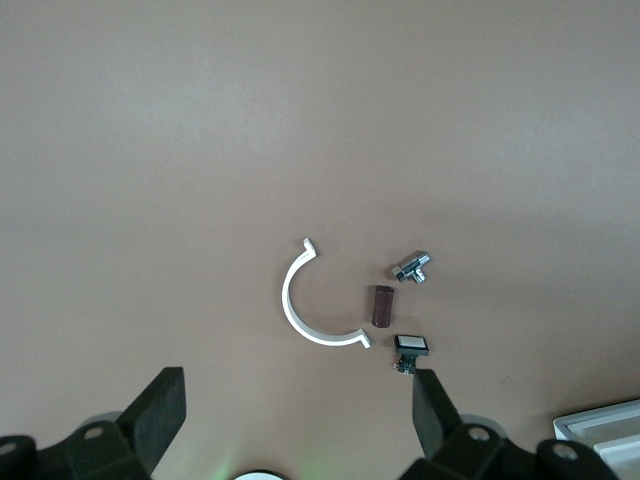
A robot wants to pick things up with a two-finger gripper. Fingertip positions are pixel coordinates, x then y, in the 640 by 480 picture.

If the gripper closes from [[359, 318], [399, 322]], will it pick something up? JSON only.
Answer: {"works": true}

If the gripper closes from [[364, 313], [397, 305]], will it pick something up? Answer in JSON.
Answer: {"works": true}

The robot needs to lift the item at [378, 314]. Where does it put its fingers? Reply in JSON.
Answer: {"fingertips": [[366, 303], [396, 306]]}

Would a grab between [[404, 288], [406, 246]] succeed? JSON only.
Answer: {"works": true}

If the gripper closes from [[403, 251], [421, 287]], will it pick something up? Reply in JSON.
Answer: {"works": true}

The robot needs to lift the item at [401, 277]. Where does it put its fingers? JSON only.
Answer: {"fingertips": [[404, 253], [422, 285]]}

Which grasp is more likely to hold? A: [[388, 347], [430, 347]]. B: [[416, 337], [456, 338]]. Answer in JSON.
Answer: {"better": "A", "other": "finger_hits_object"}

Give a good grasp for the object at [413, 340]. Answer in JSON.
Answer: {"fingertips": [[391, 354], [431, 352]]}

